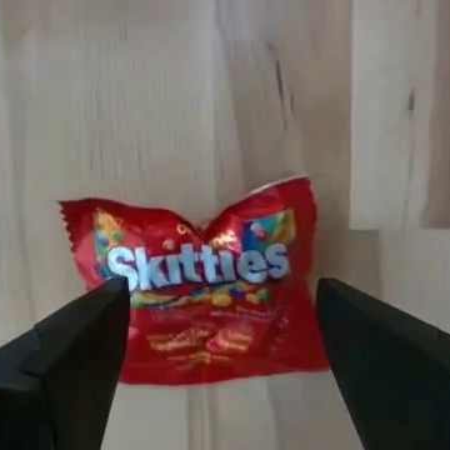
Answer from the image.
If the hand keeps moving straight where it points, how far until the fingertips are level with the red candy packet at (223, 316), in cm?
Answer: 0.7 cm.
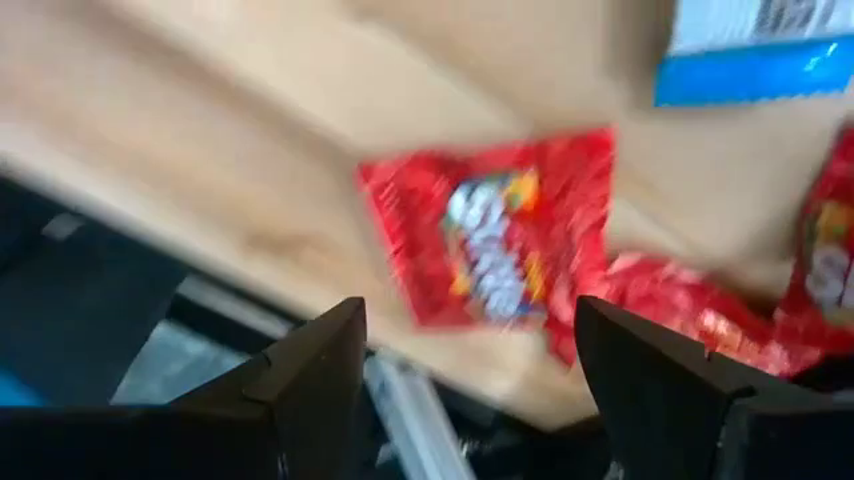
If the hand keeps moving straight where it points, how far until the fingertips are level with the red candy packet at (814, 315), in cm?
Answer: 1.1 cm.
